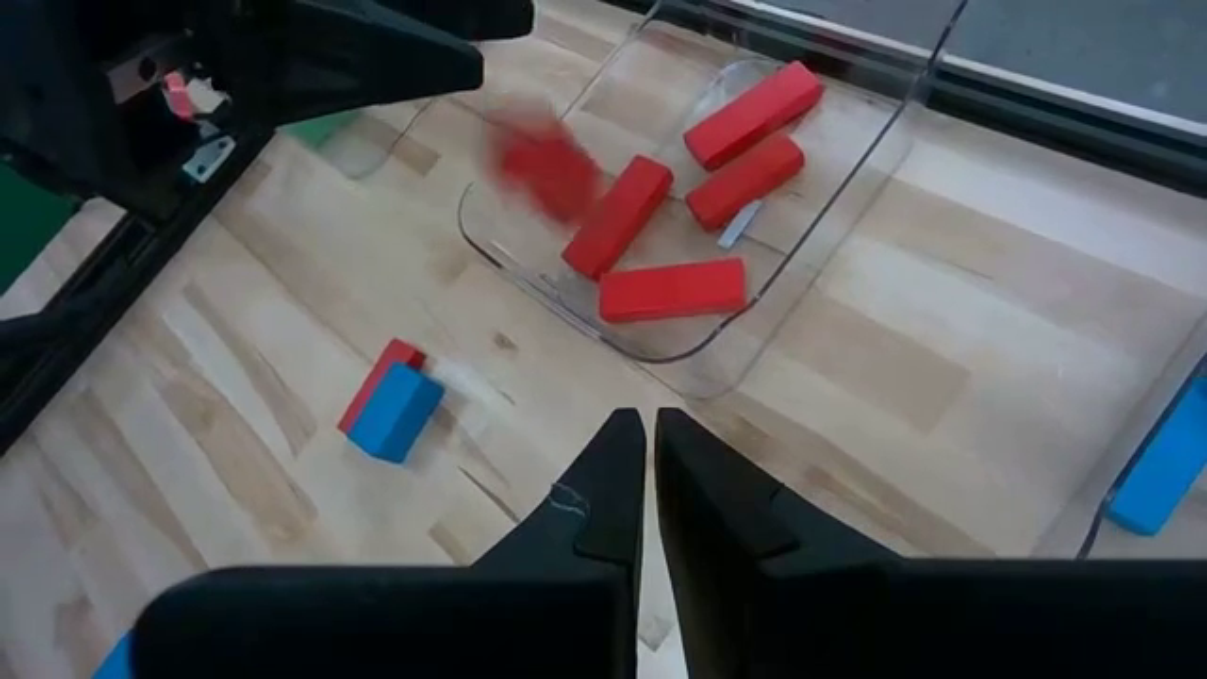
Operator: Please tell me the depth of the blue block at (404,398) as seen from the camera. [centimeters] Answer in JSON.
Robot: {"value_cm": 40.2}
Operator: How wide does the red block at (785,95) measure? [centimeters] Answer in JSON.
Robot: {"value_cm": 3.1}
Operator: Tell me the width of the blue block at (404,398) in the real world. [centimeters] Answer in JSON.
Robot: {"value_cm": 3.8}
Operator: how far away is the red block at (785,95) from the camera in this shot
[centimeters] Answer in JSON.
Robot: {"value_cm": 39.8}
